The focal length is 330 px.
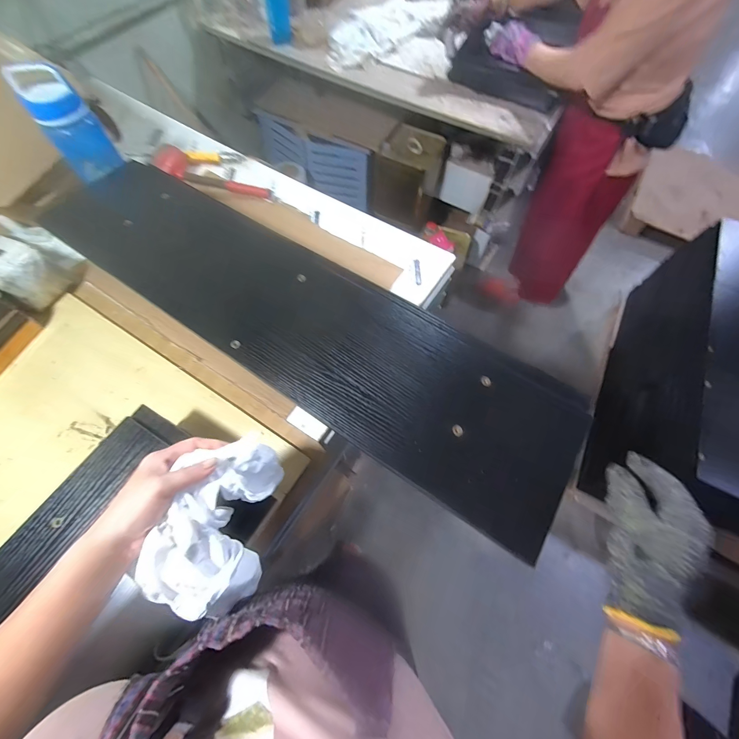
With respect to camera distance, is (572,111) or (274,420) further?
(572,111)

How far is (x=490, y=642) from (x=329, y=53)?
211.2 centimetres

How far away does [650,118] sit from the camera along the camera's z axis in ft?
3.084

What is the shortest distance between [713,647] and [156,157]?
2.532 m

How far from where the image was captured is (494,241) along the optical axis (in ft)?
6.727

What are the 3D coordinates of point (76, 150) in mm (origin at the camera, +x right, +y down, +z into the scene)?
(-592, -442, 662)

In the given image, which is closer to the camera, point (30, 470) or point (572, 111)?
point (30, 470)

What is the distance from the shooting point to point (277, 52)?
1.206 meters

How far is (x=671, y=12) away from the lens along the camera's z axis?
74.4cm

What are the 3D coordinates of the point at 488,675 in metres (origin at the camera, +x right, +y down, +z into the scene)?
(0.385, 0.992, 1.064)

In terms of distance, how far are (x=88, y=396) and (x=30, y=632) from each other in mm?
477

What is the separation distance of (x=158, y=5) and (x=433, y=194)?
1.214 metres

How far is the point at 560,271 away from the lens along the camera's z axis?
4.635 ft

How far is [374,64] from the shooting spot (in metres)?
1.142

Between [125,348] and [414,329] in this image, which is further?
[125,348]

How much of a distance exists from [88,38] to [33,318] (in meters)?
0.963

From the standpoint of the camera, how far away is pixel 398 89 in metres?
1.102

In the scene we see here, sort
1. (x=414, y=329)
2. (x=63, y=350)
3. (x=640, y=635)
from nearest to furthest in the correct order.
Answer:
(x=640, y=635) < (x=414, y=329) < (x=63, y=350)

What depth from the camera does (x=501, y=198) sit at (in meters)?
1.212

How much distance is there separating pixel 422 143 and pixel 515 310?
2.850 ft

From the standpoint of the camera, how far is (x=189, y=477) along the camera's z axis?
1.143ft

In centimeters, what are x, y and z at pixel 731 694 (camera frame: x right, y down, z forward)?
(134.3, 120.7, 121.9)

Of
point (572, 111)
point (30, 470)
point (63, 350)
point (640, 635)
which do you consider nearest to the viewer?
point (640, 635)
